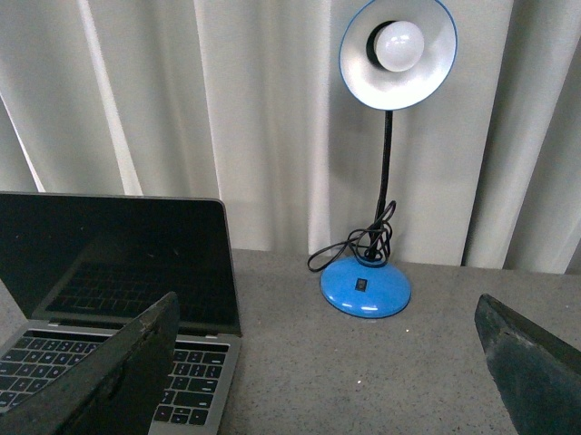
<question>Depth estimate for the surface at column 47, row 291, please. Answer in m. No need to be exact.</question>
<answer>0.46m, roughly.</answer>
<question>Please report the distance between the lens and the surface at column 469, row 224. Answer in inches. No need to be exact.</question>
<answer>The depth is 24in.</answer>
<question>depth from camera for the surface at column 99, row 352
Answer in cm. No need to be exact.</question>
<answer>Its depth is about 7cm.</answer>
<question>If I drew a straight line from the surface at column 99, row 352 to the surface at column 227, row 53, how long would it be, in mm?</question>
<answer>approx 498mm</answer>
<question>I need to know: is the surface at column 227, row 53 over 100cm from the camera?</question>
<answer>No.</answer>
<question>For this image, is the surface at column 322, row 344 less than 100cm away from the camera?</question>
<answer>Yes.</answer>
